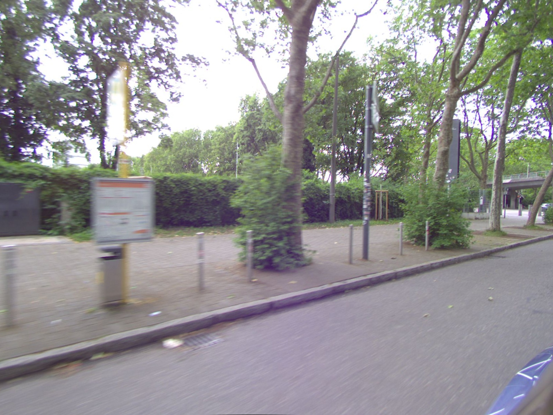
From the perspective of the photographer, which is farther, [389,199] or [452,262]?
[389,199]

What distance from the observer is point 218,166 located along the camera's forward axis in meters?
71.3

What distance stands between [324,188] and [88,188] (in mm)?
13006

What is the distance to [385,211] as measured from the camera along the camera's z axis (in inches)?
996

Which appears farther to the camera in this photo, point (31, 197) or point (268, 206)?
point (31, 197)

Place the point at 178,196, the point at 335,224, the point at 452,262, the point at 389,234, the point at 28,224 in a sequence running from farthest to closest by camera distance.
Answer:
1. the point at 335,224
2. the point at 389,234
3. the point at 178,196
4. the point at 28,224
5. the point at 452,262

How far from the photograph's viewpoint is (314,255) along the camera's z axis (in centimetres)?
907

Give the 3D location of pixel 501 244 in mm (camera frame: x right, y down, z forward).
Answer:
(8248, 1304, 13258)

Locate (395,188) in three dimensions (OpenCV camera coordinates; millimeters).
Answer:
(8828, -1341, 26305)

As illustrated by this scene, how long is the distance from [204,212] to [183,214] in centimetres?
91

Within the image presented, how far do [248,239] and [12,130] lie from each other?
22.1 metres

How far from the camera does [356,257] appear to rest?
924 cm

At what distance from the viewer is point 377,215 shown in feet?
76.0

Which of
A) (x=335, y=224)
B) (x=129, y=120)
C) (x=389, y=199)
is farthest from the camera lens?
(x=389, y=199)

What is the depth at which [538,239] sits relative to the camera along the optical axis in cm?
1611

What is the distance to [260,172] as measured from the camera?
22.3 ft

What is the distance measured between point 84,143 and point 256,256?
75.7ft

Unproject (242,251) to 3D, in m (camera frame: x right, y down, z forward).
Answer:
(-0.69, 0.85, 6.85)

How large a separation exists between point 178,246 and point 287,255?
12.5 ft

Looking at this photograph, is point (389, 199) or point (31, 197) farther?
point (389, 199)

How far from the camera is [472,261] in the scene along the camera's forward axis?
999 centimetres

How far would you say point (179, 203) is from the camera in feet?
46.9

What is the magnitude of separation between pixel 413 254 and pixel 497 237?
315 inches
